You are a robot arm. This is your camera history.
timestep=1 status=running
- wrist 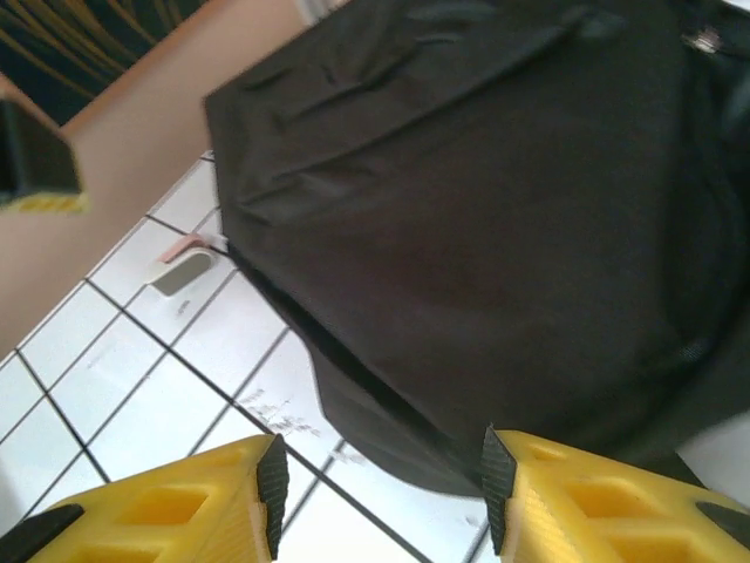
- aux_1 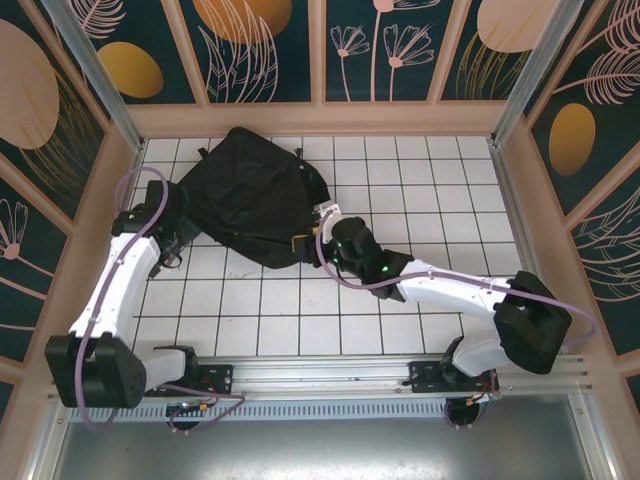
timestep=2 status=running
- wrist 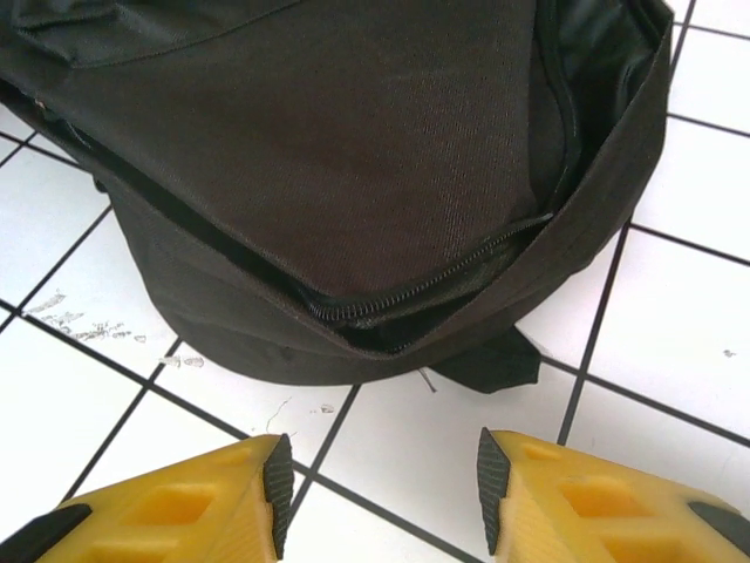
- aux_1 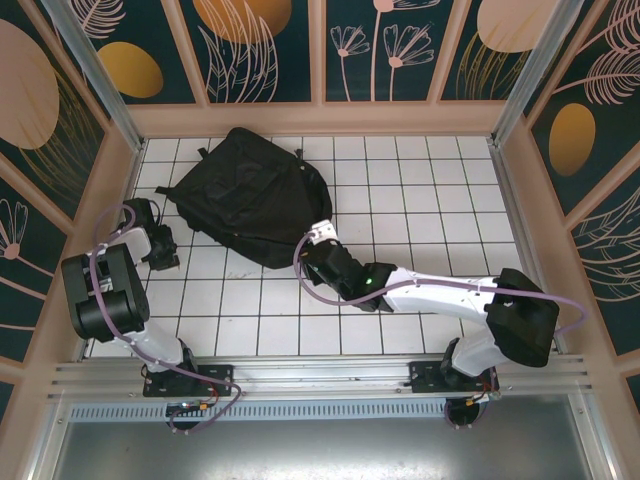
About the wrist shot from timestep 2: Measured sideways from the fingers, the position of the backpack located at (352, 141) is 1.1 centimeters to the left.
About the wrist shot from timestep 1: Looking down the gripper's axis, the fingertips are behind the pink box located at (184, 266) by 32.6 centimeters.
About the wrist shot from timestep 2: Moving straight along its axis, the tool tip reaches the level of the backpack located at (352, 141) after 11.8 centimeters.
